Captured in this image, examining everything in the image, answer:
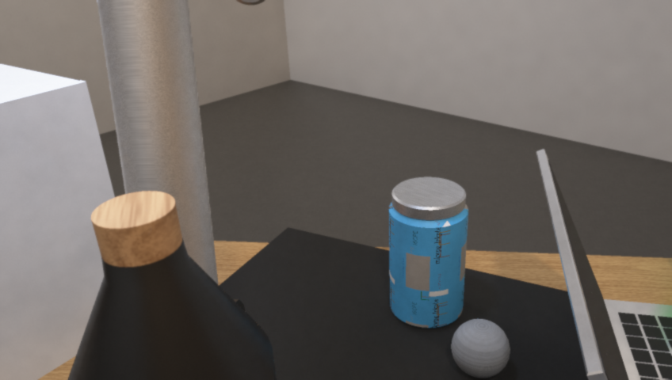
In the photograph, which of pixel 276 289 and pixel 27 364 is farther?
pixel 276 289

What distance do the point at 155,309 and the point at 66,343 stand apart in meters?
0.453

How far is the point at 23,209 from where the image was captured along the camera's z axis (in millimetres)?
518

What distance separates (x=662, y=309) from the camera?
0.594 meters

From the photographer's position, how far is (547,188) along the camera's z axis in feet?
1.583

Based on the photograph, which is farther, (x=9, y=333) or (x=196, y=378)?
(x=9, y=333)

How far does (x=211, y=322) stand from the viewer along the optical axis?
0.217 m

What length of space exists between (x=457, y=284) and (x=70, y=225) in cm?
39.8

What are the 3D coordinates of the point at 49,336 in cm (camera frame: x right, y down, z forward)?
(-29.1, 14.9, 56.8)

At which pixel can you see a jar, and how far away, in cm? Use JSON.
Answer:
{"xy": [427, 251], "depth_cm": 55.5}

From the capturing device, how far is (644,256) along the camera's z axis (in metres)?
1.930

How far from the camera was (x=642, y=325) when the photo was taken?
0.572 meters

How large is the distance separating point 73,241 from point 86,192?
2.03 inches

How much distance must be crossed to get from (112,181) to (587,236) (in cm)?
215.4

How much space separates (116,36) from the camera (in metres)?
0.290

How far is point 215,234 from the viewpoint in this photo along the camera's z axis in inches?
87.49

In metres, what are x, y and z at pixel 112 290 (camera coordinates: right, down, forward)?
(-0.082, 0.037, 0.207)

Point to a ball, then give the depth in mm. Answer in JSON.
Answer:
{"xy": [480, 348], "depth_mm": 507}
